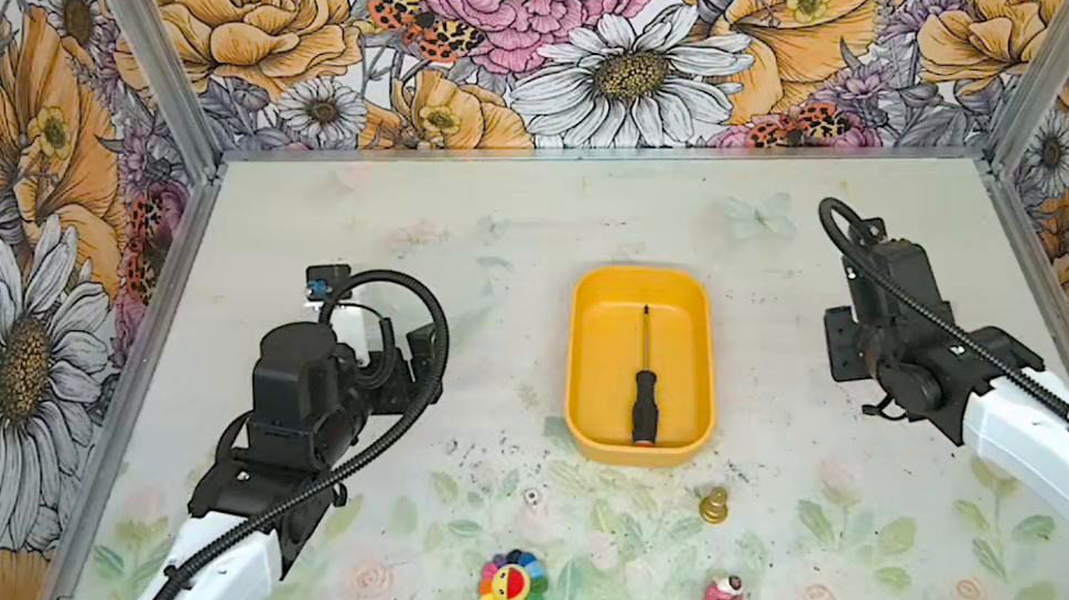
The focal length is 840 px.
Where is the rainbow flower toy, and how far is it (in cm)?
(513, 585), 83.4 cm
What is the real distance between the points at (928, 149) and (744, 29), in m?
0.388
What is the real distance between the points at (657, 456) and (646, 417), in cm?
4.3
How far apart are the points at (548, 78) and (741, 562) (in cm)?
67.0
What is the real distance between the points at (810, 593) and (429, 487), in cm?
41.3
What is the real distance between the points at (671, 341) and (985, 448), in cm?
48.5
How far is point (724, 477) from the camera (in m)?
0.923
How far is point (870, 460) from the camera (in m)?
0.935
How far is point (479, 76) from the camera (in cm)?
117.2
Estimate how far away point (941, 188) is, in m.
1.221
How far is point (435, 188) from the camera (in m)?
1.224
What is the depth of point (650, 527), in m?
0.885
